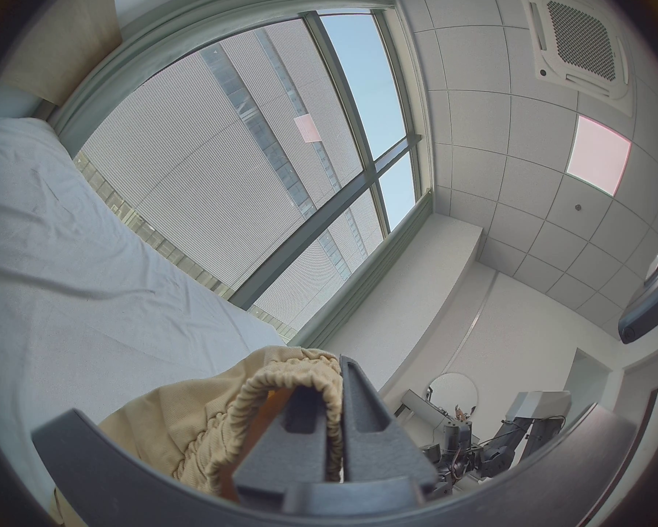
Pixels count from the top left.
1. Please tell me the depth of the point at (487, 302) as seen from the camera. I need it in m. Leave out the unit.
2.22
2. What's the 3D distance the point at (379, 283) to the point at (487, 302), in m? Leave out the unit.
1.74
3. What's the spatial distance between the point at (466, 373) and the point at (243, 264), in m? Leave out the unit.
2.81
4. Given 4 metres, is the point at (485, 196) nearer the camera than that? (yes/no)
yes
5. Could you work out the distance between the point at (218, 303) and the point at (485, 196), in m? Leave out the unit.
2.81
